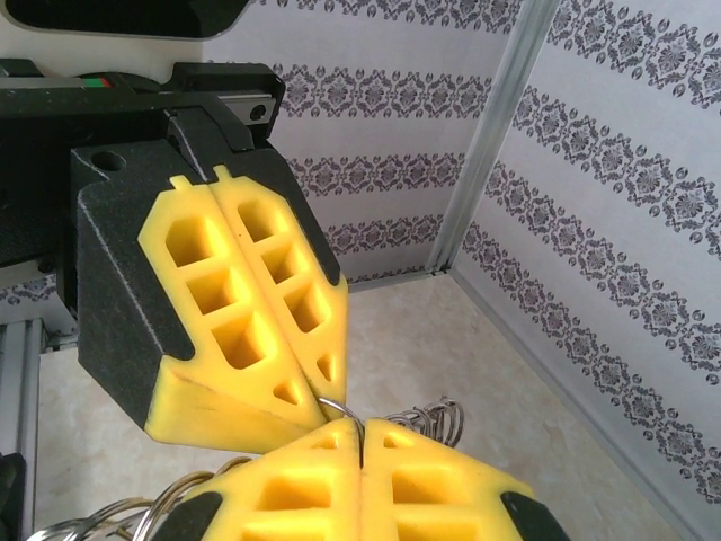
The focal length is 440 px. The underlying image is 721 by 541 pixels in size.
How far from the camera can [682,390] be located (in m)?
0.588

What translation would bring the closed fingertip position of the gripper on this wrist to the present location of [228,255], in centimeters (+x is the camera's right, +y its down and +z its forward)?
(-2.9, -4.0, 0.2)

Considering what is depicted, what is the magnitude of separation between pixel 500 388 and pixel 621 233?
29.3 cm

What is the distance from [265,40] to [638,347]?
65.3cm

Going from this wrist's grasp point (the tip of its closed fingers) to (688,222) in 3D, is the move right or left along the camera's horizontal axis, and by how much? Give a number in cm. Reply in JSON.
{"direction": "right", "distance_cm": 41.2}

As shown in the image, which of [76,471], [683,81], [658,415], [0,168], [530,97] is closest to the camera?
[0,168]

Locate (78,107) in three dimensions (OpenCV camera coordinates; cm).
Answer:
(-5.8, -3.4, 9.0)

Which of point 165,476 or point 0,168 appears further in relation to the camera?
point 165,476

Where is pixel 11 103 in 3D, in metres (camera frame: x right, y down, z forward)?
(-0.066, -0.032, 0.083)

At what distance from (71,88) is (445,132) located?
72.6cm

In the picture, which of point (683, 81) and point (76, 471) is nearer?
point (76, 471)

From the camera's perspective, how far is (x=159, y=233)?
0.087 meters

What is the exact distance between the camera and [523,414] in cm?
67.6

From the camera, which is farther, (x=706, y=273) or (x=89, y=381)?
(x=89, y=381)

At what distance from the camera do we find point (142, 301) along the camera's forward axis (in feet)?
0.265

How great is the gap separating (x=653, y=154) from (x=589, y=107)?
0.119 metres

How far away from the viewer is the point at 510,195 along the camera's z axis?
794 millimetres

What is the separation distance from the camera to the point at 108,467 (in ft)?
1.662

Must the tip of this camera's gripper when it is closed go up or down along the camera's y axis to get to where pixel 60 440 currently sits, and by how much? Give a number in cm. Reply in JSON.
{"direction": "down", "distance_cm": 16.0}

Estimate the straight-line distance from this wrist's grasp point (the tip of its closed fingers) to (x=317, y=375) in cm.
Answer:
1.8

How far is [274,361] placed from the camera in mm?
94

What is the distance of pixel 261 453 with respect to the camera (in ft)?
0.336

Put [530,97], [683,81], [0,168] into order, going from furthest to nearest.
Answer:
[530,97] → [683,81] → [0,168]

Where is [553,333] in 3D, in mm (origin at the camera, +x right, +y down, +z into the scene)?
(331, 99, 758)

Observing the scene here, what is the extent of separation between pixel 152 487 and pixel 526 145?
2.406ft

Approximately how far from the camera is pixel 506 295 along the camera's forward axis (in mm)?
843

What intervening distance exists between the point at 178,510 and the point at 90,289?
0.052 m
